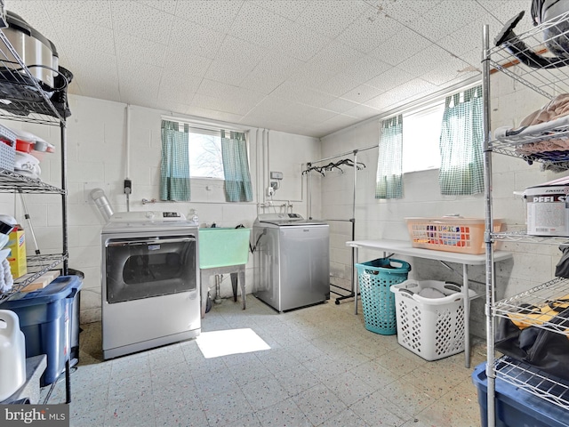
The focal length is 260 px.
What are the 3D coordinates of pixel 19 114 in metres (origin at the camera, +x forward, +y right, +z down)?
(1.52, -1.56, -0.58)

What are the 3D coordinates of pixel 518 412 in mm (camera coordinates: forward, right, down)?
(831, 750, 636)

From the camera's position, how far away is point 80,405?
146 centimetres

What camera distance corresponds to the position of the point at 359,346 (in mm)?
2062

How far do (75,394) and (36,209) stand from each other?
5.51 ft

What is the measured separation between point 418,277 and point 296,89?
2.19m

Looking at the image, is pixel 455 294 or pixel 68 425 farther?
pixel 455 294

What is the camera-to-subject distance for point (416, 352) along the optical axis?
6.31 ft

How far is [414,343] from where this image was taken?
193 cm

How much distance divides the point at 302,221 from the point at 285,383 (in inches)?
66.5

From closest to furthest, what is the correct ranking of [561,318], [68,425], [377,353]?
[561,318]
[68,425]
[377,353]

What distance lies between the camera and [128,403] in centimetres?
147

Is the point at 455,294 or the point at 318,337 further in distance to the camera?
the point at 318,337

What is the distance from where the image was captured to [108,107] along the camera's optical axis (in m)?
2.61

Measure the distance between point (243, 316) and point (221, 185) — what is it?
1.54 m

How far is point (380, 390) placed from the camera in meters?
1.56

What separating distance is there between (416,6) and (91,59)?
218cm

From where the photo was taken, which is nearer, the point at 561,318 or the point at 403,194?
the point at 561,318

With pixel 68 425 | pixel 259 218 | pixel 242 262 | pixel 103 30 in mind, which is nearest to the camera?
pixel 68 425

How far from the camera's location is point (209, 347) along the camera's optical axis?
208 centimetres

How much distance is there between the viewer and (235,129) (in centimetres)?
331

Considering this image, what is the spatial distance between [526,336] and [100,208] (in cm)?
312

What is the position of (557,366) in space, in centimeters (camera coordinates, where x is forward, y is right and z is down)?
(80, 84, 47)
